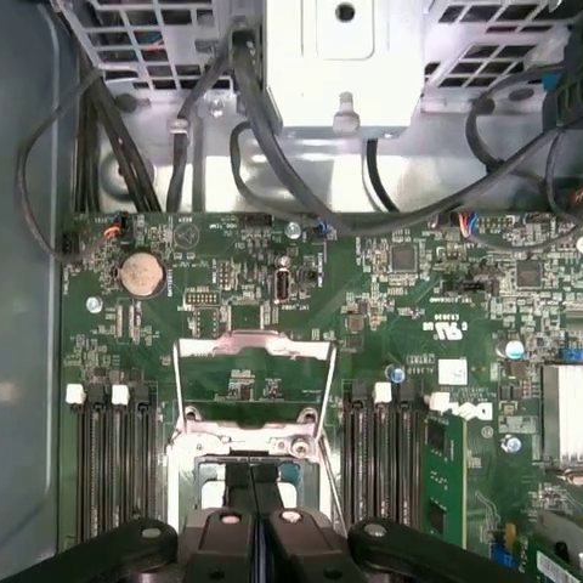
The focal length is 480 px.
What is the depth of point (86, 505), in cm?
22.5
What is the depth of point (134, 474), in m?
0.225
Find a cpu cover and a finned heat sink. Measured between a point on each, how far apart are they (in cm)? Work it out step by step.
Cpu cover: at (256, 338), depth ≈ 22.3 cm
Finned heat sink: at (578, 414), depth ≈ 21.1 cm
Gap across the image ≈ 14.5 cm
Depth gap = 22.3 - 21.1 = 1.2 cm
Total distance = √(gap across the image² + depth gap²) = √(14.5² + 1.2²) = 14.5 cm
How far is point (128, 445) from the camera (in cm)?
22.5
